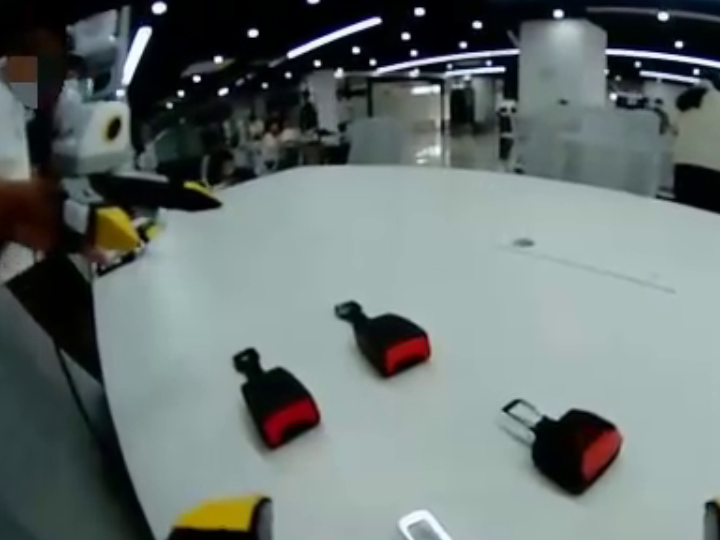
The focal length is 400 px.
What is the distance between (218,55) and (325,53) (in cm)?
187.3

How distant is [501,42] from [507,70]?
54.8cm

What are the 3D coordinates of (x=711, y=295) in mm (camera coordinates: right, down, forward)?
(448, 16, 363)

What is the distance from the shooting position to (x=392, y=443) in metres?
0.262

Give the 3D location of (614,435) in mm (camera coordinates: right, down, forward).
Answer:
(154, 102, 192)

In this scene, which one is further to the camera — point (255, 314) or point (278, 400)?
point (255, 314)

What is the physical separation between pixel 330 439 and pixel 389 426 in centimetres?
4.5

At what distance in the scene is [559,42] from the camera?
4.195 meters

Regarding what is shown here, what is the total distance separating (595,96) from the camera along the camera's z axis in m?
4.265

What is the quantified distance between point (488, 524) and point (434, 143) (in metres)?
6.367

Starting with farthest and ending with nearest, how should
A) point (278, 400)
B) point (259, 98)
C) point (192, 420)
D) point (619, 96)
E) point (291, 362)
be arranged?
point (259, 98) > point (619, 96) > point (291, 362) > point (192, 420) > point (278, 400)

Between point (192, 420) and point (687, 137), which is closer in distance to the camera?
point (192, 420)

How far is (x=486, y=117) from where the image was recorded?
577.3cm

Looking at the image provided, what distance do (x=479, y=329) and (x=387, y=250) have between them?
28.1 centimetres

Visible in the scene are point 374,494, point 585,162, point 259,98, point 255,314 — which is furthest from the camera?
point 259,98

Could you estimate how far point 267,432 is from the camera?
10.68 inches

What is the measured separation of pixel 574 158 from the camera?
4.011ft

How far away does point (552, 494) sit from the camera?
0.191 m

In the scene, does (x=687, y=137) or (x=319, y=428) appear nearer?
(x=319, y=428)

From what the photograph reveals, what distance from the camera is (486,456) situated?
232 mm

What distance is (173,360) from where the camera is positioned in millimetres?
424

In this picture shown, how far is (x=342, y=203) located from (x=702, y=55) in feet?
20.774

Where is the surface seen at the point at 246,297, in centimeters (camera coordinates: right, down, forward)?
(-16.4, 3.4, 55.2)
